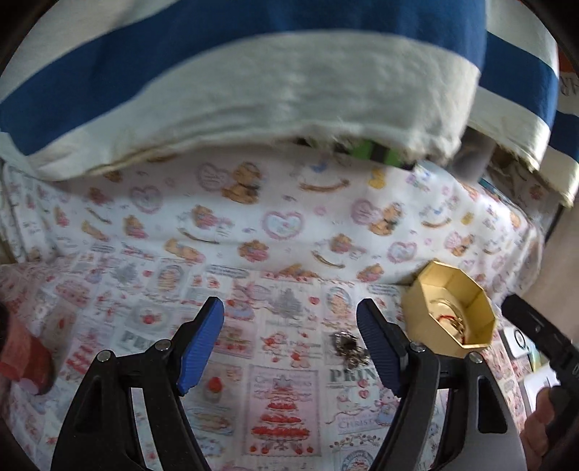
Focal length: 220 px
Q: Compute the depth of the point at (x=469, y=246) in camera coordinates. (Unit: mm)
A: About 217 millimetres
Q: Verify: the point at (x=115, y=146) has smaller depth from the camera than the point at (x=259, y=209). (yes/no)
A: Yes
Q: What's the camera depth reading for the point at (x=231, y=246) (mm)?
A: About 212 millimetres
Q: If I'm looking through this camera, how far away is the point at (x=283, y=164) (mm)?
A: About 160 millimetres
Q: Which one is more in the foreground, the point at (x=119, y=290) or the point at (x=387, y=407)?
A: The point at (x=387, y=407)
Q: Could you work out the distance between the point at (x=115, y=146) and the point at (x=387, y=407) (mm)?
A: About 274 millimetres
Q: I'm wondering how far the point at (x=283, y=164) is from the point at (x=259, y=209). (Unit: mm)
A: About 45 millimetres
